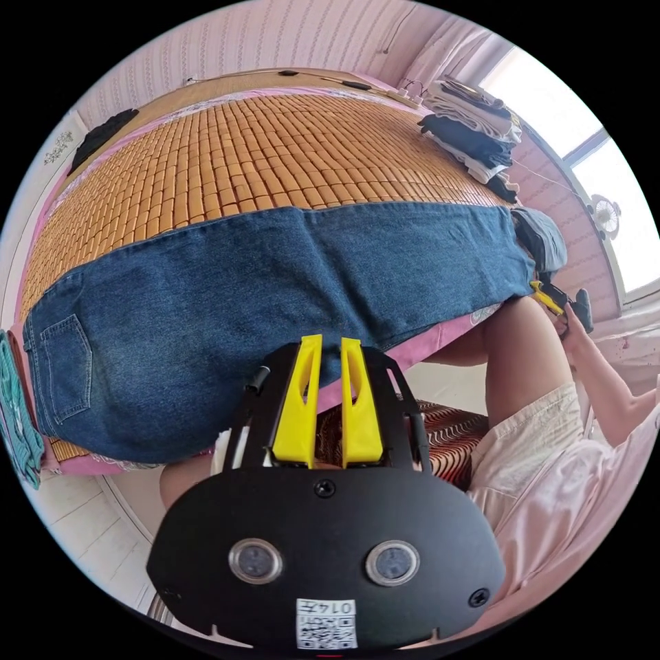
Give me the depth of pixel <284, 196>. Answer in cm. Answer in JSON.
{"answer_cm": 28.1}

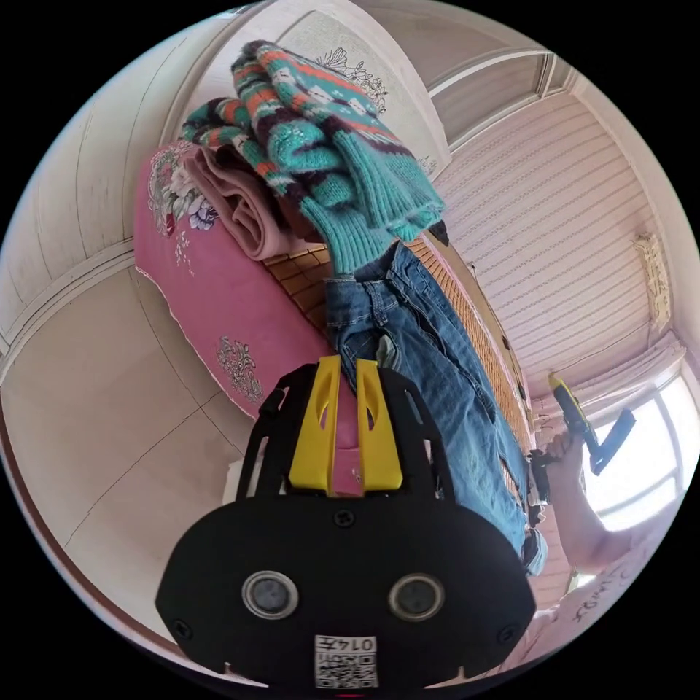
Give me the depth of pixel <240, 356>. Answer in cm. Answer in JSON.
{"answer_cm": 31.9}

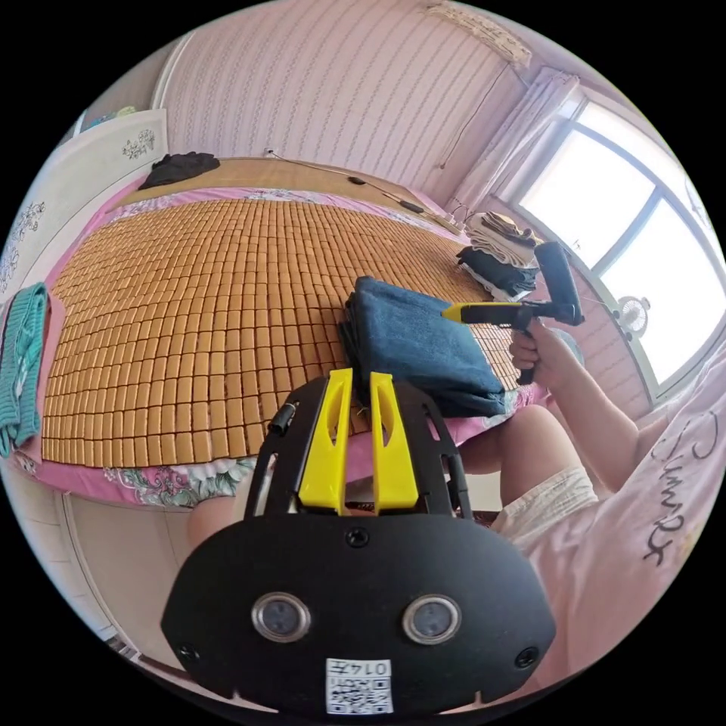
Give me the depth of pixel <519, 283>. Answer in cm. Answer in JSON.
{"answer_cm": 79.4}

